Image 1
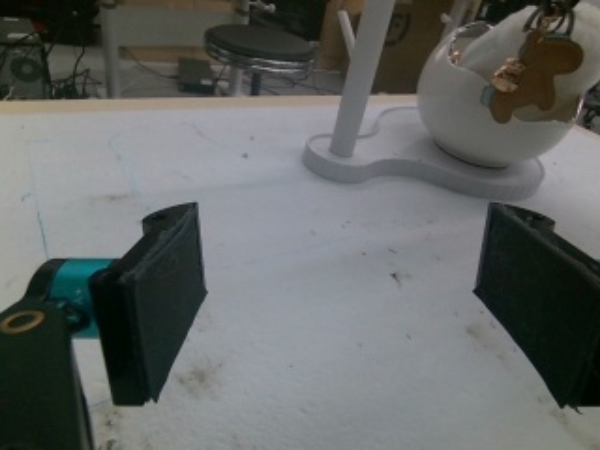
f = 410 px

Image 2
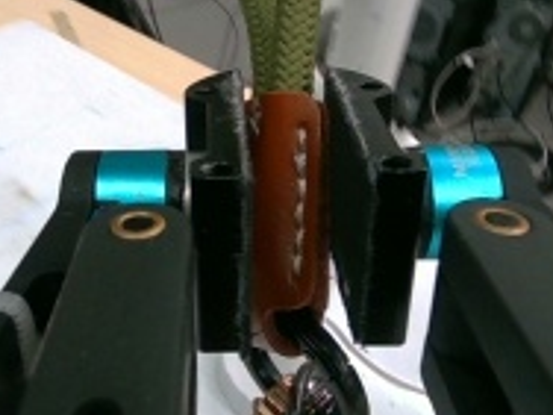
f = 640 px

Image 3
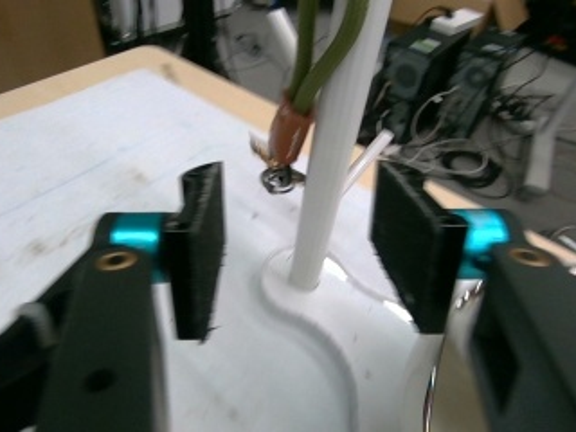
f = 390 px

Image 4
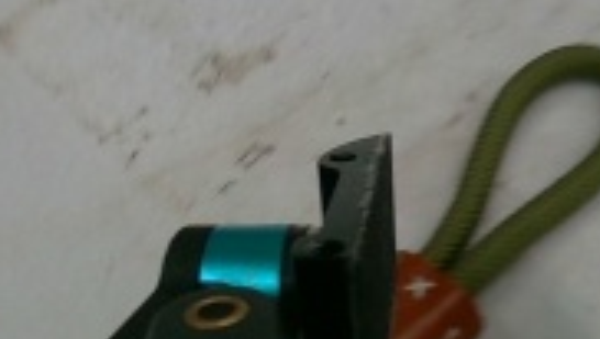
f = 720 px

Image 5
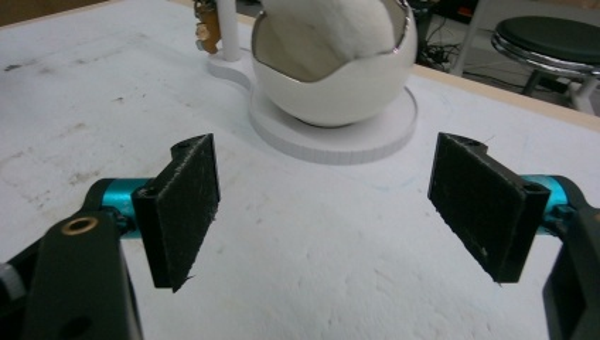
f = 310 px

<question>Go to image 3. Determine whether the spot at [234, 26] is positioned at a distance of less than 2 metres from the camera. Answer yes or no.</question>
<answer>no</answer>
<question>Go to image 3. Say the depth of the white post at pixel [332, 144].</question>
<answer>0.181 metres</answer>
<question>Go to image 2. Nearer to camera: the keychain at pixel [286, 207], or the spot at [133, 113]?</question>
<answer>the keychain at pixel [286, 207]</answer>
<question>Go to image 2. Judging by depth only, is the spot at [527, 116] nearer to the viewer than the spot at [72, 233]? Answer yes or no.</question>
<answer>no</answer>
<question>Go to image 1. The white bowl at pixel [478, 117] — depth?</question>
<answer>0.321 metres</answer>
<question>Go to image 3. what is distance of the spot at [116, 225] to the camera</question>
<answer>0.087 metres</answer>
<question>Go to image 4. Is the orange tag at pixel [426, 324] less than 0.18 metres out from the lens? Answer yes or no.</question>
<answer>yes</answer>
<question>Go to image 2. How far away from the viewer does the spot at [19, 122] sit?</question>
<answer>0.397 metres</answer>
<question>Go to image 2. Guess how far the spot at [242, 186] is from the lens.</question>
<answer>0.084 metres</answer>
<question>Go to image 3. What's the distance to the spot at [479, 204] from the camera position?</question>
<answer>1.382 metres</answer>
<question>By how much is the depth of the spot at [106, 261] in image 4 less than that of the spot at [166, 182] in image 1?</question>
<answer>0.112 metres</answer>
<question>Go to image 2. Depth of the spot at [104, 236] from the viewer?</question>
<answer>0.071 metres</answer>
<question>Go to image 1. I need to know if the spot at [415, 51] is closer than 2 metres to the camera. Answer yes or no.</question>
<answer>no</answer>
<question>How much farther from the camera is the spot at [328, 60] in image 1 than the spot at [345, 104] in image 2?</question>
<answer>2.628 metres</answer>
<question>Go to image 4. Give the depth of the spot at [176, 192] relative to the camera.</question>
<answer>0.171 metres</answer>
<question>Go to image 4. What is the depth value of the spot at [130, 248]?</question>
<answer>0.166 metres</answer>
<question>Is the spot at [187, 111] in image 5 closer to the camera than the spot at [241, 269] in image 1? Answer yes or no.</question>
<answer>no</answer>
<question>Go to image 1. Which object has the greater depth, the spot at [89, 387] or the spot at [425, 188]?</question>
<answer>the spot at [425, 188]</answer>
